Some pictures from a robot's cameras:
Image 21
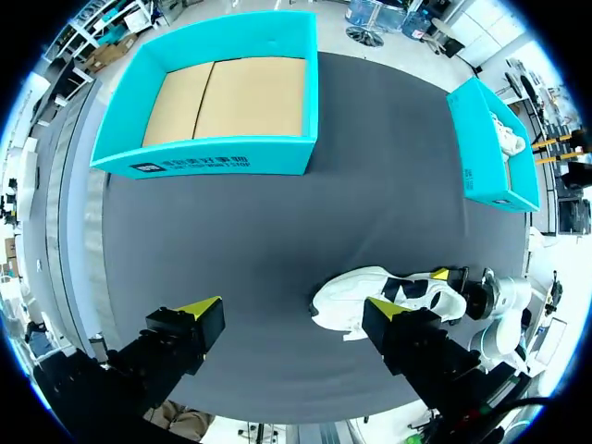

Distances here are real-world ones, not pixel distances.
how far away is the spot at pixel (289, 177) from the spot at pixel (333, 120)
0.14 m
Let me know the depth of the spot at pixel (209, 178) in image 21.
0.32 m
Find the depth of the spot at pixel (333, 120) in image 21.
0.32 m
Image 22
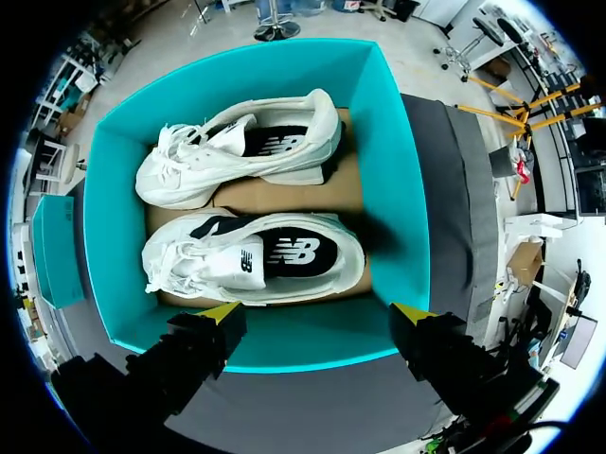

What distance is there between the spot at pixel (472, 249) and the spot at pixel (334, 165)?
0.30 m
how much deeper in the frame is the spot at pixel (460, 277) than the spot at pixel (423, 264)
0.15 m
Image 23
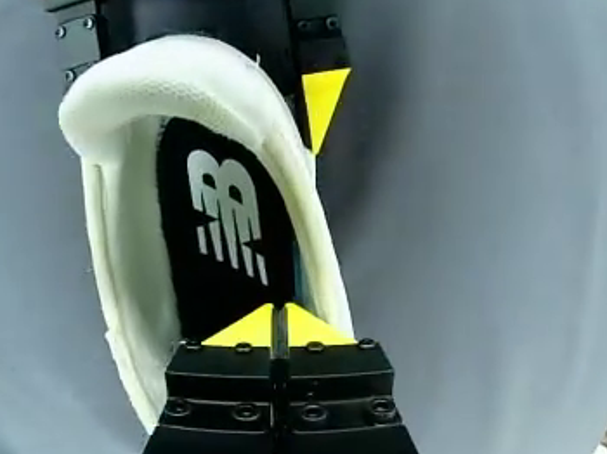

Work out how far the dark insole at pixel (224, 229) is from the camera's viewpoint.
0.15 m
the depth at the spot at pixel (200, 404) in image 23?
0.08 m
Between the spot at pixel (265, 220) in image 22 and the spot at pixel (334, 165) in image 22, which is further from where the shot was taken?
The spot at pixel (334, 165) in image 22
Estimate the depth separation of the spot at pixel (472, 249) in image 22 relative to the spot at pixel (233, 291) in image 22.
0.12 m
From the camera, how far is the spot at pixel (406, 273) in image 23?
0.20 m
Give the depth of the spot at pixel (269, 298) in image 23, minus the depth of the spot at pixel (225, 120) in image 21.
-0.16 m
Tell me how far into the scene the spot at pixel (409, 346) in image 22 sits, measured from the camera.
0.08 m
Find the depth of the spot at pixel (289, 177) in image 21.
0.33 m
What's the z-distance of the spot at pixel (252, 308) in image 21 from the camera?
0.33 m
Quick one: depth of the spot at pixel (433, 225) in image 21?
0.34 m
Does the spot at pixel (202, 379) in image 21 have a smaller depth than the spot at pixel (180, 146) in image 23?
No
